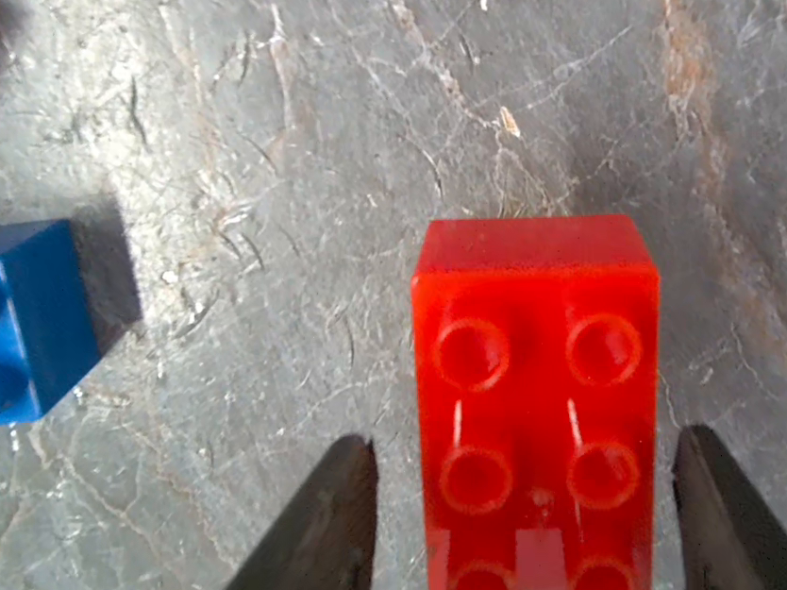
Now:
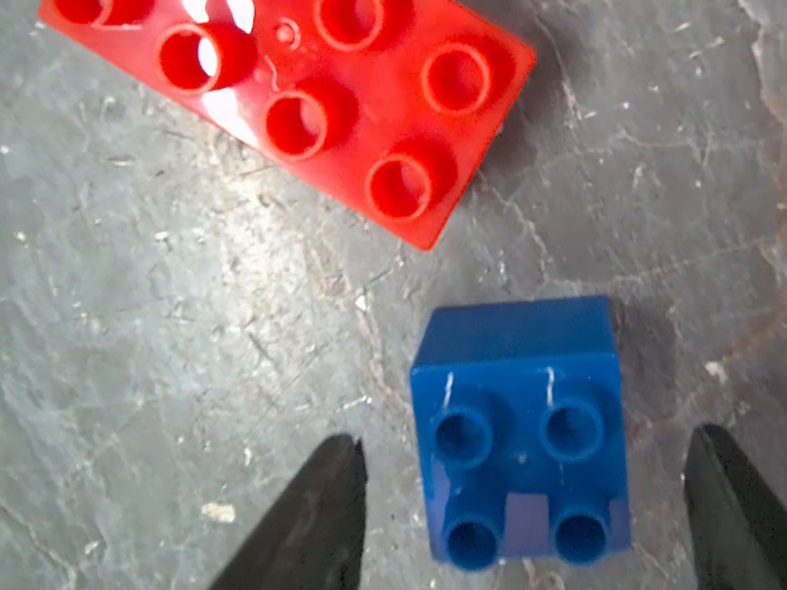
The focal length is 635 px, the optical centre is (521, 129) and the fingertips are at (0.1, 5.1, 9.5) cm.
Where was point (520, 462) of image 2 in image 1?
out of view
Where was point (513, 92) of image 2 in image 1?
out of view
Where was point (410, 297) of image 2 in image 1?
out of view
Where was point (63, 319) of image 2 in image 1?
out of view
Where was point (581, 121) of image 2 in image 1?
[23, 72]
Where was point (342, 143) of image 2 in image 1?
out of view
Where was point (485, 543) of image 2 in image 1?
out of view
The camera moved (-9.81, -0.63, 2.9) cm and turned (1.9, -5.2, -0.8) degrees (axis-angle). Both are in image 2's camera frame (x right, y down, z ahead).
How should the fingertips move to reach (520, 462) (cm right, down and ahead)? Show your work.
Match in image 1: out of view, so can't triangulate
Depth ≈ 9.5 cm
Right of the camera ≈ 0.0 cm
Down from the camera ≈ 4.7 cm
From the fingertips = (right, down, depth) - fingertips = (0.0, 4.7, 9.5) - (0.1, 5.1, 9.5) = (-0.1, -0.4, 0.0) cm
Between the fingers? yes
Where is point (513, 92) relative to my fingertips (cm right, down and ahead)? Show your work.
Match in image 1: out of view, so can't triangulate
Depth ≈ 8.8 cm
Right of the camera = (x - centre x) * depth / focal length = (513 - 521) * 8.8 / 635 = -0.1 cm
Down from the camera = (y - centre y) * depth / focal length = (92 - 129) * 8.8 / 635 = -0.5 cm
From the fingertips = (right, down, depth) - fingertips = (-0.1, -0.5, 8.8) - (0.1, 5.1, 9.5) = (-0.2, -5.6, -0.7) cm
Between the fingers? no
